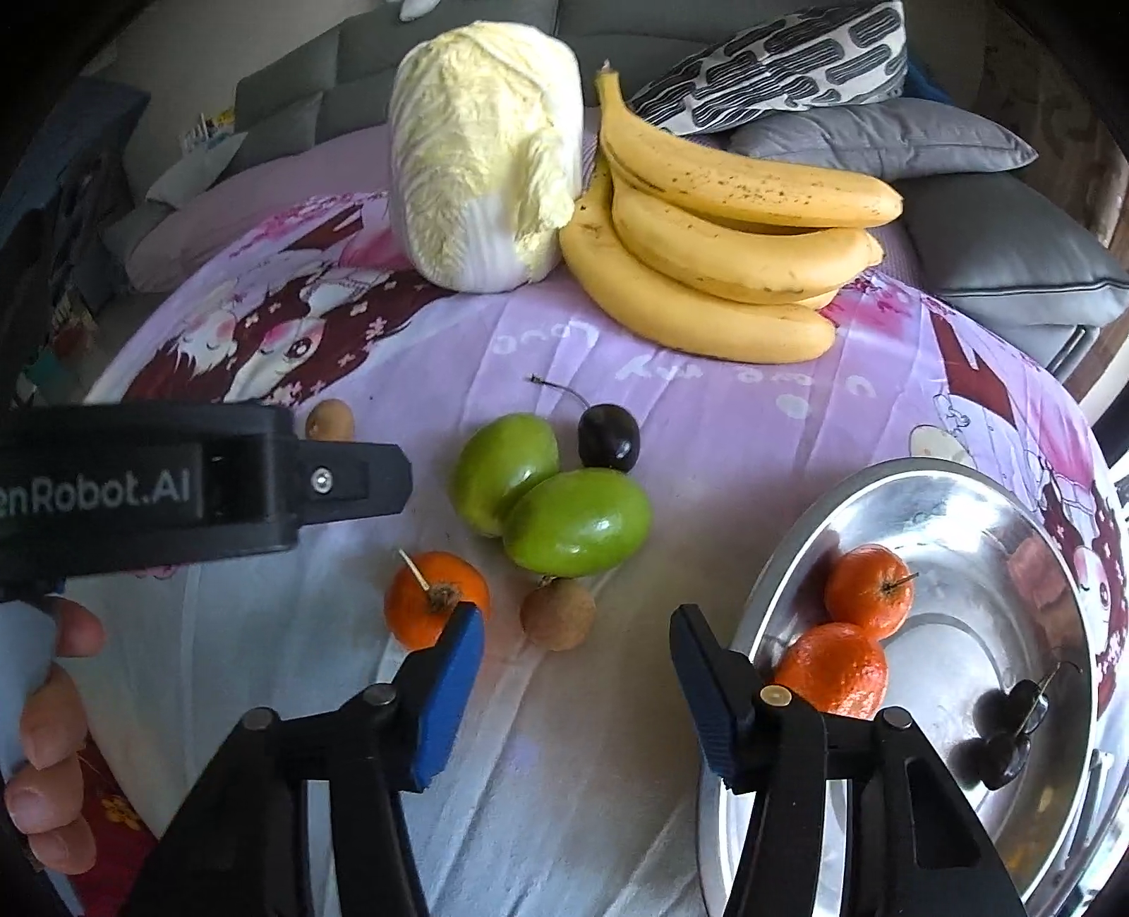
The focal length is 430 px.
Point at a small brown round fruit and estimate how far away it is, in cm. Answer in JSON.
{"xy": [558, 612], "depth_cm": 13.7}
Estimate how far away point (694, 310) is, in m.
0.203
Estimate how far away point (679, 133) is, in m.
0.385
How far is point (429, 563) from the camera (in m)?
0.140
